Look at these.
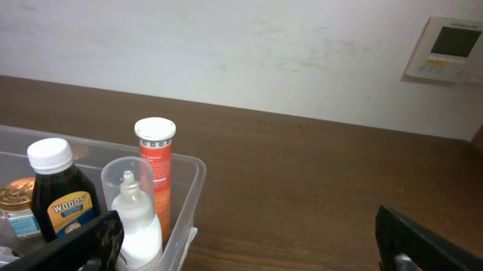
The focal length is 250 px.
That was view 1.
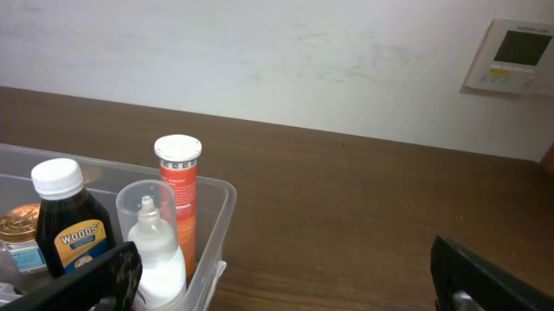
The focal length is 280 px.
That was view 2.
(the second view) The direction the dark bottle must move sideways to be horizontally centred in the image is right.
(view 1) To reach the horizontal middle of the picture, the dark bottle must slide right.
